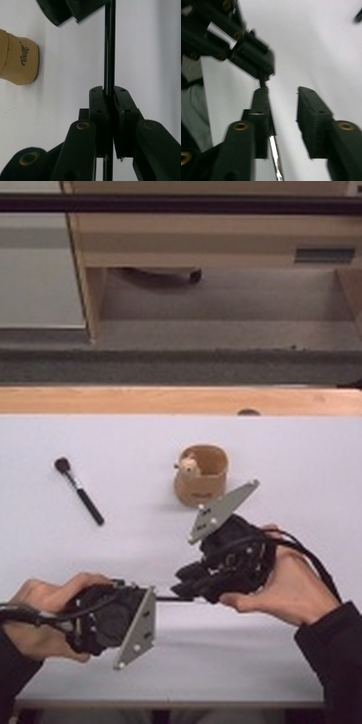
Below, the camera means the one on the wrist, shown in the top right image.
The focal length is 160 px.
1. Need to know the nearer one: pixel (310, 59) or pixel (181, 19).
Pixel (181, 19).
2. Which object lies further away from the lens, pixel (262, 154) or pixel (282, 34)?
Pixel (282, 34).
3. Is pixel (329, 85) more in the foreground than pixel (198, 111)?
Yes.
